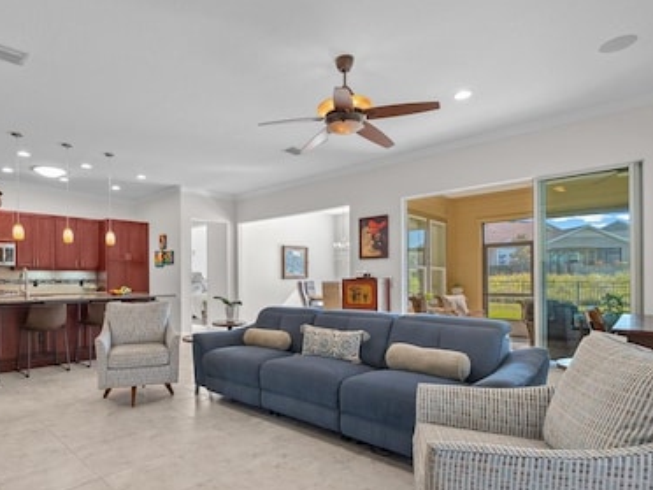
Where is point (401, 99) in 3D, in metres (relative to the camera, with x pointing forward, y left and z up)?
(4.31, -0.63, 1.32)

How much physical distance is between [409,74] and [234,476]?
3.30m

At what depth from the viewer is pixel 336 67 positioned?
3584 mm

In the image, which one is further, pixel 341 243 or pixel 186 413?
pixel 341 243

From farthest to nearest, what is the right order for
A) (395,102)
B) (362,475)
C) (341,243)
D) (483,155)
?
(341,243), (483,155), (395,102), (362,475)

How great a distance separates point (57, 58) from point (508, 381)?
370 centimetres

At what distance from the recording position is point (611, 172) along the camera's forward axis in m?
4.89

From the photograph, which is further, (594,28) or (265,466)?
(594,28)

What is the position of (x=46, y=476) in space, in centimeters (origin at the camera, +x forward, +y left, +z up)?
(207, 156, -129)

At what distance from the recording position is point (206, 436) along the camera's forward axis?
278cm

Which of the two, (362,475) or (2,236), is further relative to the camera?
(2,236)

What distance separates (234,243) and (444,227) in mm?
4181

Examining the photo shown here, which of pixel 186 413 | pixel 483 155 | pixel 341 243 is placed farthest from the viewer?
pixel 341 243

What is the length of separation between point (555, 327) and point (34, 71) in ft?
18.4

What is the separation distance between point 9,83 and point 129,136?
151 cm

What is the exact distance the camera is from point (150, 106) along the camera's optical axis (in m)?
4.09

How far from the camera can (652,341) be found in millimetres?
2744

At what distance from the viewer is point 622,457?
1.23 meters

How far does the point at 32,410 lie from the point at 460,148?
5.44 metres

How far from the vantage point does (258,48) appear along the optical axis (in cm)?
321

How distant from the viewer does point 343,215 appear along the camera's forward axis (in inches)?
431

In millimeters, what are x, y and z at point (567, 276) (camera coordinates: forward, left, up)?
(5025, -2476, -376)

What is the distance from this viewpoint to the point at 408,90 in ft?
13.5
